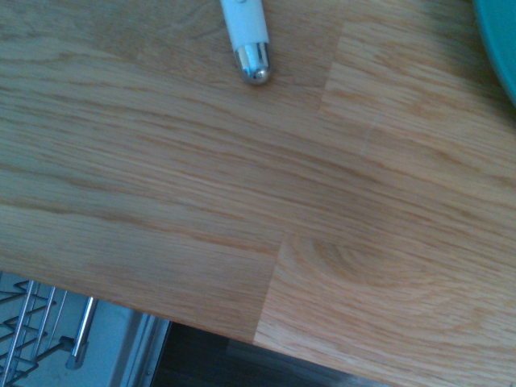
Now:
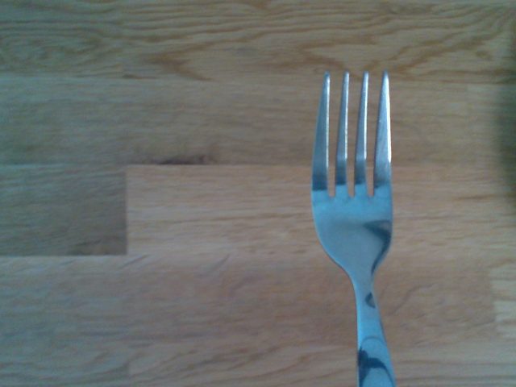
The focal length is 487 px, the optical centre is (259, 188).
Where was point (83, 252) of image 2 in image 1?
out of view
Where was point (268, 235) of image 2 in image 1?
out of view
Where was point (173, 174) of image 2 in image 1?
out of view
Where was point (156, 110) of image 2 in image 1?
out of view
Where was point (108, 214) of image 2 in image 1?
out of view
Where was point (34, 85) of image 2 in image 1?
out of view
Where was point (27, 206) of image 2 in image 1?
out of view
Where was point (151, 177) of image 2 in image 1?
out of view
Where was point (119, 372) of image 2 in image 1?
out of view
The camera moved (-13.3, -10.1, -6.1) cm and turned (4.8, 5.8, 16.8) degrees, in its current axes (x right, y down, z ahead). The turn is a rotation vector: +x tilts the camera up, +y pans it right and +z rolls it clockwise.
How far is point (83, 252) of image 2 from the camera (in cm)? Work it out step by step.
In image 1: out of view, so can't triangulate
Estimated depth: about 25.9 cm
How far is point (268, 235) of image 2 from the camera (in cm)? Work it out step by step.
In image 1: out of view, so can't triangulate
Estimated depth: about 26.7 cm
